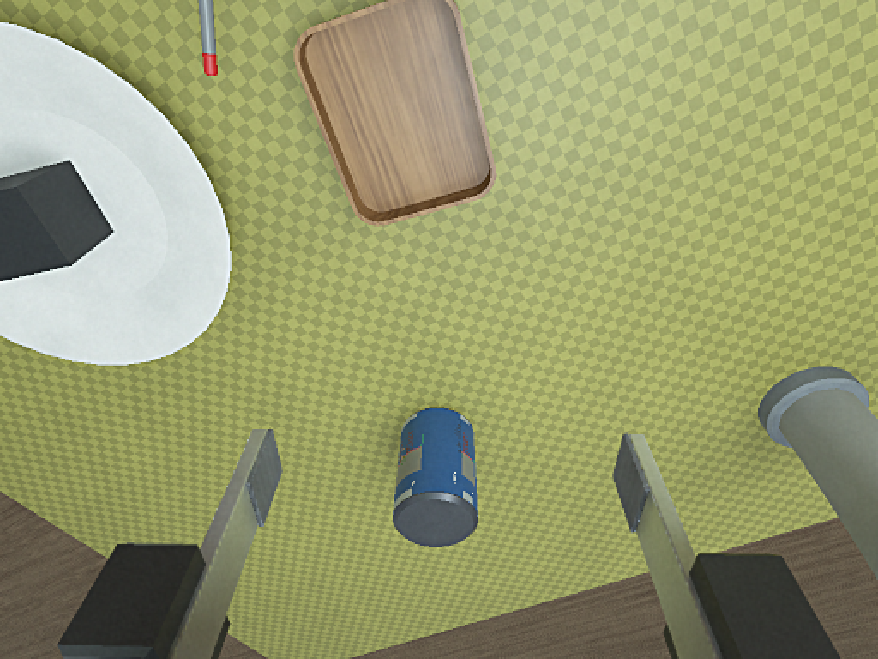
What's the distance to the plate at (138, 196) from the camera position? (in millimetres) ~402 mm
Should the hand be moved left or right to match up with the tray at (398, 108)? Left
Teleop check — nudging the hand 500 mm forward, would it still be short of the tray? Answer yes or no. No
